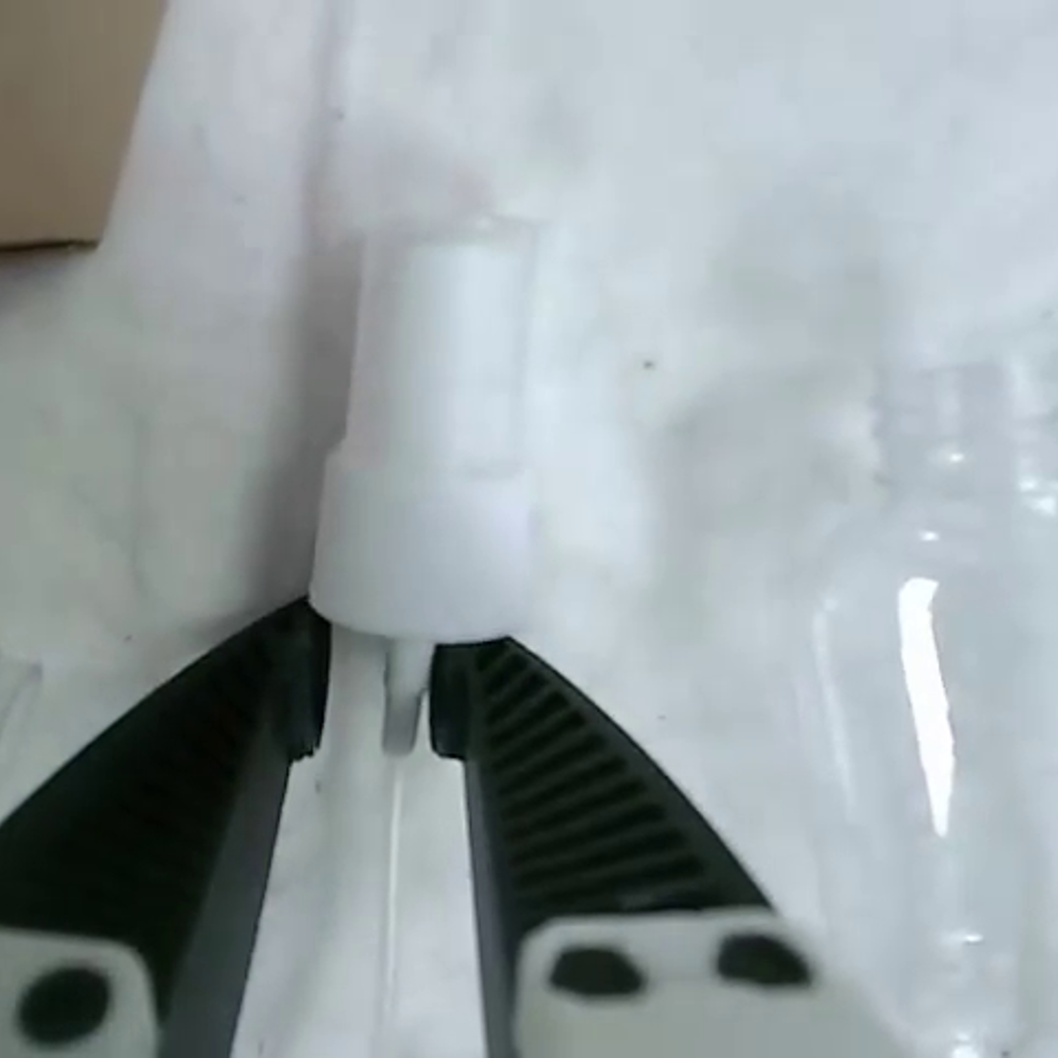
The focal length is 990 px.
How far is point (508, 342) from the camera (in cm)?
12.2
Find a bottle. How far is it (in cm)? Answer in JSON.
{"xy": [911, 704], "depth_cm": 14.4}
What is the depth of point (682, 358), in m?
0.138
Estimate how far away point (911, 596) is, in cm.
14.0
